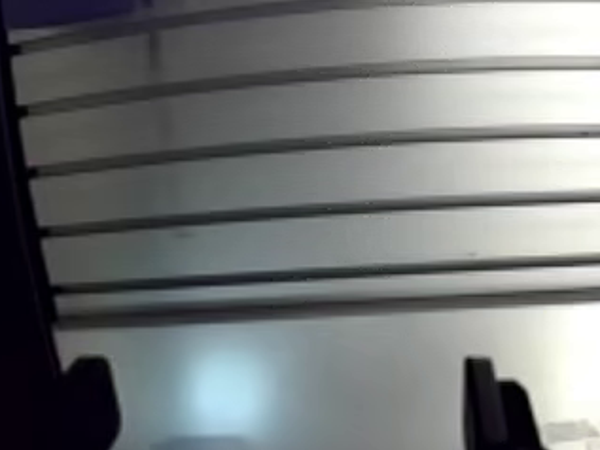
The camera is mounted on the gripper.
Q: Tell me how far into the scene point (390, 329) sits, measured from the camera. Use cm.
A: ~55.1 cm
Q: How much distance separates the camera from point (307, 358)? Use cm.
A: ~56.7 cm
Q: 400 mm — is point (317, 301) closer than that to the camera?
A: No
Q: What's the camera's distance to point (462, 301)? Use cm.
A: ~54.2 cm
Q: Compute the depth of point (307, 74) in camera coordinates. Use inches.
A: ~20.4 in
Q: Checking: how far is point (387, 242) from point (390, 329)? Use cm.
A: ~6.8 cm
